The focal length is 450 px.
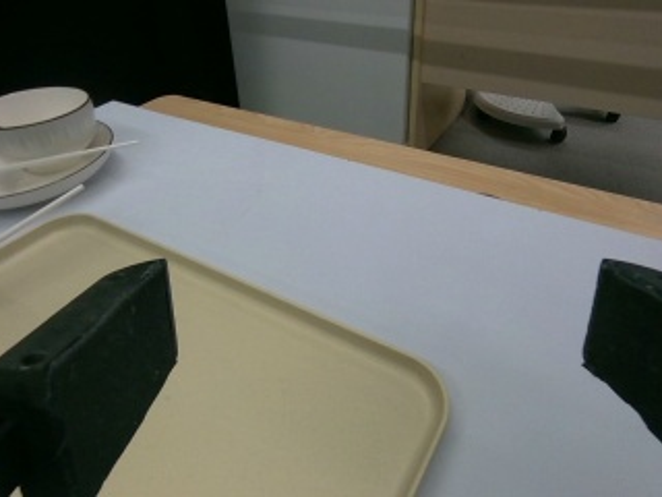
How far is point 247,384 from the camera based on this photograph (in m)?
0.27

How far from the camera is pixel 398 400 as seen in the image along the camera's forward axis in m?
0.26

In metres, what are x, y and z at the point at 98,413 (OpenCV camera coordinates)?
(-0.034, 0.024, 0.067)

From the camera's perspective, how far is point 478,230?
37.8 cm

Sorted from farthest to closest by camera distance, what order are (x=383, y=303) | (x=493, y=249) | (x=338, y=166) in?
(x=338, y=166) > (x=493, y=249) > (x=383, y=303)

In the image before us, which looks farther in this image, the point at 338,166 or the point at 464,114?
the point at 464,114

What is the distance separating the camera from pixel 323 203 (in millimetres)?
421

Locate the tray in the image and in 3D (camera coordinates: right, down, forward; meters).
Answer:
[315, 398], at (-0.009, 0.087, 0.262)

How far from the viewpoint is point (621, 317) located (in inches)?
3.23

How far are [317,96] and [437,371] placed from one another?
1493 mm

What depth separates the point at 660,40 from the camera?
107.7cm

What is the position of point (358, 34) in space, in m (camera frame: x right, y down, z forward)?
(0.089, -0.676, 1.414)

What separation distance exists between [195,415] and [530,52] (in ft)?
4.36

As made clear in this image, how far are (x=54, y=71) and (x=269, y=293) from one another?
3.762 ft

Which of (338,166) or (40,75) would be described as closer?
(338,166)

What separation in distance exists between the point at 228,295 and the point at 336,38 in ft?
4.39

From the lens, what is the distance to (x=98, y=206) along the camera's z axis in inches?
17.27

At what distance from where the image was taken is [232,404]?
0.26 meters

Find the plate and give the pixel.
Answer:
(3,187)
